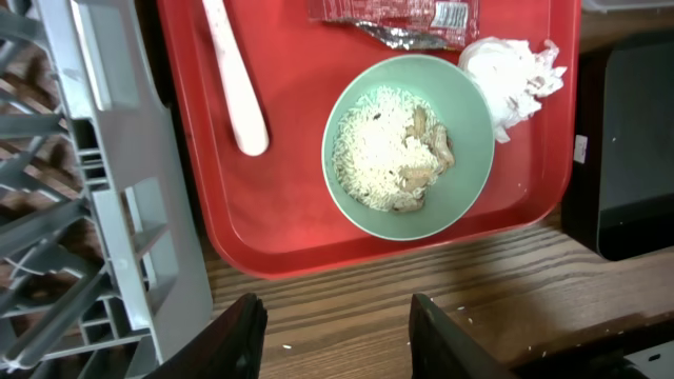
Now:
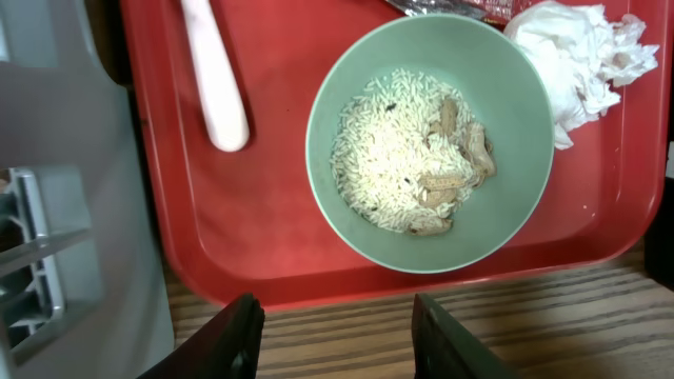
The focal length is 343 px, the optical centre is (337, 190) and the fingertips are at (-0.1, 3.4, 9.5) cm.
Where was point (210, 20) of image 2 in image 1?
[236, 52]
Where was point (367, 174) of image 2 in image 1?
[360, 168]
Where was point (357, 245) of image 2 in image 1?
[357, 222]
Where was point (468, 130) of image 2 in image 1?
[434, 131]
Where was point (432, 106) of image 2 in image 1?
[407, 114]
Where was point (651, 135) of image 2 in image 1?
[564, 131]
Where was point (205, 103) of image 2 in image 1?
[232, 118]
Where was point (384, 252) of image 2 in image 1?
[375, 226]
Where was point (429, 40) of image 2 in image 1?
[406, 69]
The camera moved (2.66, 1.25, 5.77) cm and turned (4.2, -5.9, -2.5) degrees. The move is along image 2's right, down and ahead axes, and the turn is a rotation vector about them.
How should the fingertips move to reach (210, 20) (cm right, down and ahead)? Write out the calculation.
Same point in image 1: (236, 52)
Lens distortion: small
With the camera's turn undone = (236, 52) rotated by (-4.2, 5.9, 2.5) degrees = (281, 80)
Parallax in x = 281 - 210 = 71 px
Pixels from centre = 281 - 337 = -56 px
Depth = (focal length * move right - pixels from centre * move ahead) / parallax = (343 * 2.66 - (-56) * 5.77) / 71 = (912.38 - (-323.12)) / 71 = 1235.5 / 71 = 17.4 cm
Right of the camera = (x - centre x) * depth / focal length = (210 - 337) * 17.4 / 343 = -6.4 cm
Down from the camera = (y - centre y) * depth / focal length = (20 - 190) * 17.4 / 343 = -8.6 cm
From the fingertips = (right, down, depth) - fingertips = (-6.4, -8.6, 17.4) - (-0.1, 3.4, 9.5) = (-6.3, -12.0, 7.9) cm
Between the fingers? no
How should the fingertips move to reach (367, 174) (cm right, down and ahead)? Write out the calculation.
Same point in image 1: (360, 168)
Lens distortion: small
With the camera's turn undone = (360, 168) rotated by (-4.2, 5.9, 2.5) degrees = (396, 195)
Parallax in x = 396 - 367 = 29 px
Pixels from centre = 396 - 337 = 59 px
Depth = (focal length * move right - pixels from centre * move ahead) / parallax = (343 * 2.66 - 59 * 5.77) / 29 = (912.38 - 340.43) / 29 = 571.95 / 29 = 19.7 cm
Right of the camera = (x - centre x) * depth / focal length = (367 - 337) * 19.7 / 343 = 1.7 cm
Down from the camera = (y - centre y) * depth / focal length = (174 - 190) * 19.7 / 343 = -0.9 cm
From the fingertips = (right, down, depth) - fingertips = (1.7, -0.9, 19.7) - (-0.1, 3.4, 9.5) = (1.8, -4.3, 10.2) cm
Between the fingers? no
